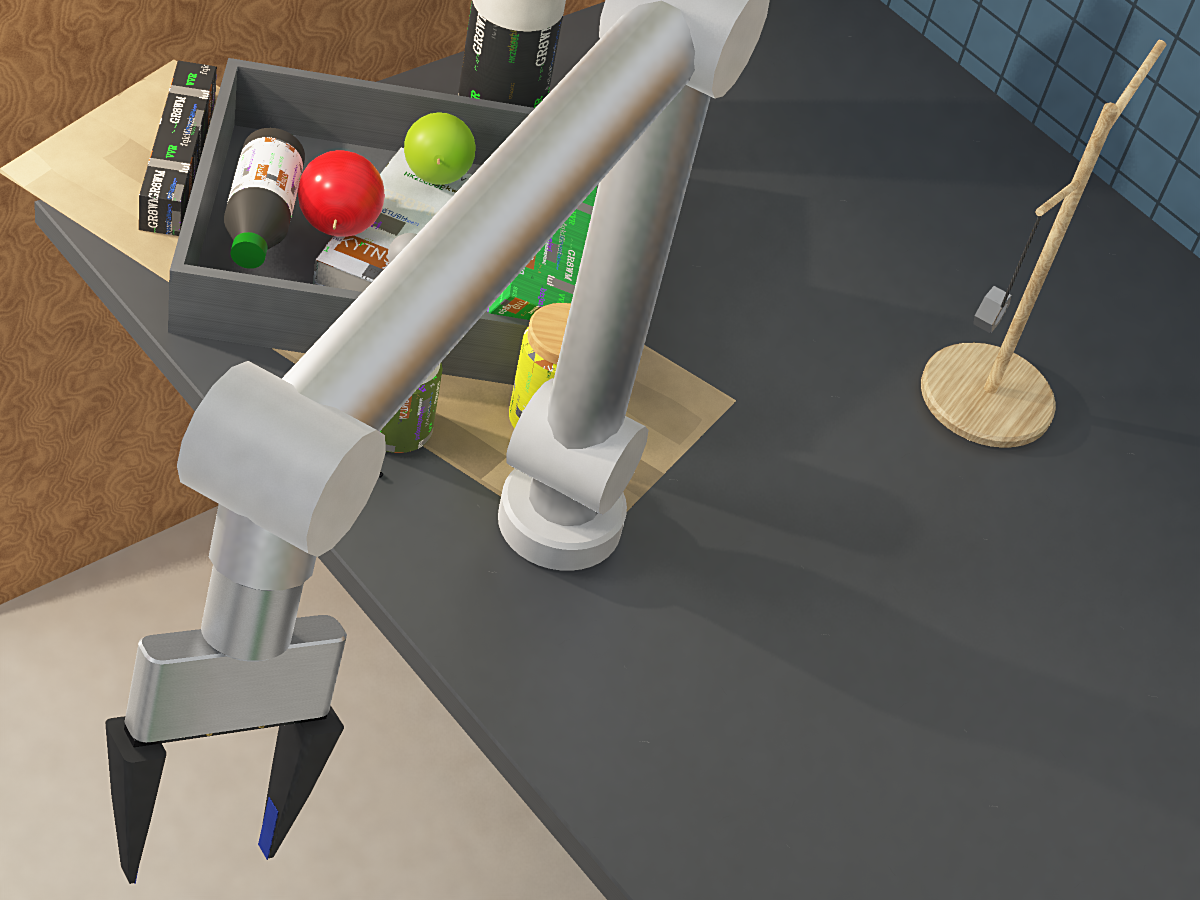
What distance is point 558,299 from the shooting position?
1857 mm

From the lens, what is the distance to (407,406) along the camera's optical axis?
179.0 centimetres

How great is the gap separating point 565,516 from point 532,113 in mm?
481

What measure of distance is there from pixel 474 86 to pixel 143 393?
2.730 feet

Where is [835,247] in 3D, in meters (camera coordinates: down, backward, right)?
(-0.200, -2.117, 0.232)

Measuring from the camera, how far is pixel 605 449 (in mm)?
1698

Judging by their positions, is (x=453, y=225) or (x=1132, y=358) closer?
(x=453, y=225)

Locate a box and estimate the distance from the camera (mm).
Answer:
[177,148], 1988 mm

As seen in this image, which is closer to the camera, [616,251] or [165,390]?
[616,251]

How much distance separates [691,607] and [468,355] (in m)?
0.31

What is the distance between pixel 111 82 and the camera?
2316 millimetres

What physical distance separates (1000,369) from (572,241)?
16.32 inches

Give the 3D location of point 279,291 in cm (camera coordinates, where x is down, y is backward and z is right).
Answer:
(-13.6, -184.7, -27.6)

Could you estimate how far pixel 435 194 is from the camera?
202.0cm

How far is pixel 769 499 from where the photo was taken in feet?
6.15

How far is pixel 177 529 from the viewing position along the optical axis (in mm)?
2947

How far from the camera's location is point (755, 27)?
1.45 metres

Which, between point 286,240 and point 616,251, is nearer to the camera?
point 616,251
